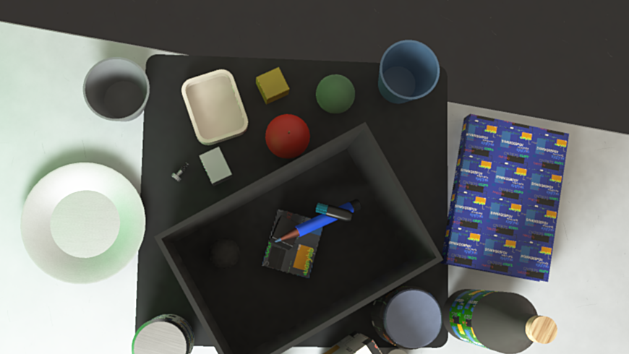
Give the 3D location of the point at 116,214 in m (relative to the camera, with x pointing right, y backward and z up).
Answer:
(-0.281, -1.139, -0.054)

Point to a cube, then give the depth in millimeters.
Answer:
(272, 85), 1148 millimeters

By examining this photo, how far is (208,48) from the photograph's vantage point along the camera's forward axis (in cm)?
191.5

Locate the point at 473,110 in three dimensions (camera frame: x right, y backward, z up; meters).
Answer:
(0.241, -1.209, 0.101)

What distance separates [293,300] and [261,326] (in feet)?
0.192

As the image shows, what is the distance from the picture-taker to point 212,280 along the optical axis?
114.1cm

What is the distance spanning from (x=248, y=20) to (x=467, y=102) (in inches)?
22.41

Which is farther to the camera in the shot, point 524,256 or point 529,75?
point 529,75

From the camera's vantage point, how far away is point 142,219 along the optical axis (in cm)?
112.8

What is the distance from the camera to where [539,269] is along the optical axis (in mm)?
1154

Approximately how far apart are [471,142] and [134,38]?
3.360ft

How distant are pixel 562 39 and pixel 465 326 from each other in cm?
117.1

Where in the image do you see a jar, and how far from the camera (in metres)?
(407, 317), 1.066 metres

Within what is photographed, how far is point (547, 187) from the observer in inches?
46.03

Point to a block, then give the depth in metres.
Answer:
(215, 166), 1.124 metres

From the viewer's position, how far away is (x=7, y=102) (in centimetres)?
114.8

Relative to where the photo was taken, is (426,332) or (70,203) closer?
(426,332)

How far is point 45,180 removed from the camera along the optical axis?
3.683 feet

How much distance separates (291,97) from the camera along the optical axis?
1185 millimetres

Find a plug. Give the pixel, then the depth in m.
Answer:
(335, 212), 1.098 m
